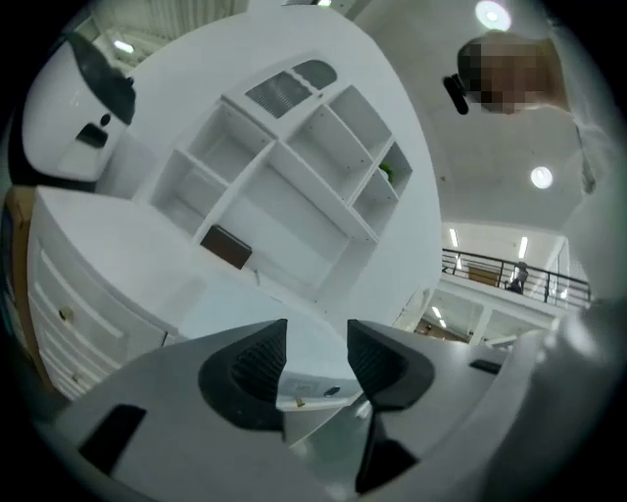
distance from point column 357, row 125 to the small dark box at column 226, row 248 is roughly 105.0cm
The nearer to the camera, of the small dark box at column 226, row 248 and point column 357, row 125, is the small dark box at column 226, row 248.
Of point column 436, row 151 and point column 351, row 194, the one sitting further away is point column 436, row 151.
